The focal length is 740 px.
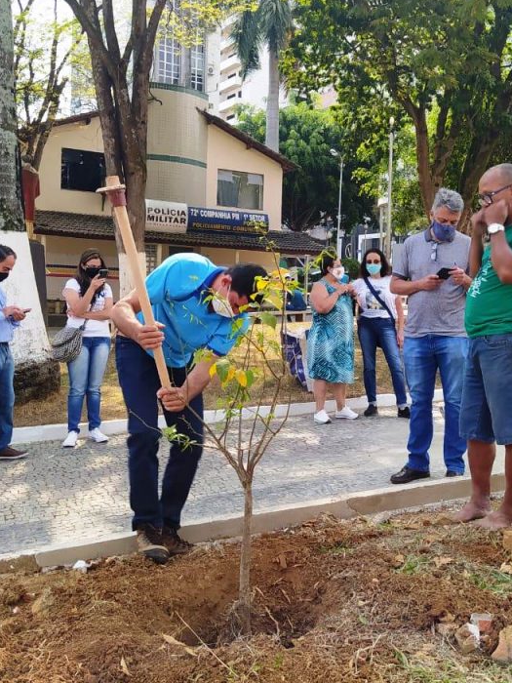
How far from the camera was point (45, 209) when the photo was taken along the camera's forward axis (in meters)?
24.8

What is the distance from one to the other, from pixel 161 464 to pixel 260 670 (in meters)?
3.79

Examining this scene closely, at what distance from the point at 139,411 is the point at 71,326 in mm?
3280

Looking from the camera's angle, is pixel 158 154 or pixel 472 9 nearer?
pixel 472 9

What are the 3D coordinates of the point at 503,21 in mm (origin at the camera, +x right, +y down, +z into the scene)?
(4435, -5722, 12790)

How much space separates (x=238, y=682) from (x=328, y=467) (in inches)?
149

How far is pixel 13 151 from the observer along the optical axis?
8013mm

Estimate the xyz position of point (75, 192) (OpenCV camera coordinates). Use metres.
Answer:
(-6.11, -5.06, 25.21)

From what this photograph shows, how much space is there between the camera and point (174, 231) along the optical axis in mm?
26586

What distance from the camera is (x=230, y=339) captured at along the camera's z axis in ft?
11.8

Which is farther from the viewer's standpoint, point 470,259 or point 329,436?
point 329,436

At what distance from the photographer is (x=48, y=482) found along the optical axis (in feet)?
19.2

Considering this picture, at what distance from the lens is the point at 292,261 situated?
31.0m

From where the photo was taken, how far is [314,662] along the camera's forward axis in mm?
2590

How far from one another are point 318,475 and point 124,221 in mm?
3191

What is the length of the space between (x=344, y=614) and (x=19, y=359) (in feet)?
19.6

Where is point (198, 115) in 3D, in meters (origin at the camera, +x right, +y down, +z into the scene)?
(-2.15, -8.44, 27.41)

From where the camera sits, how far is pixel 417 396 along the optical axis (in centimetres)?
531

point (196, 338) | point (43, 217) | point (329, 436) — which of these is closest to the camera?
point (196, 338)

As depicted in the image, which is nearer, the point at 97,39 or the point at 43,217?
the point at 97,39

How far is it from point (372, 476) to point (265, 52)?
3556 cm

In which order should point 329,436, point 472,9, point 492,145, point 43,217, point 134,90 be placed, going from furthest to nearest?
point 43,217 → point 492,145 → point 134,90 → point 472,9 → point 329,436

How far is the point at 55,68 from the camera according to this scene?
18.8 m
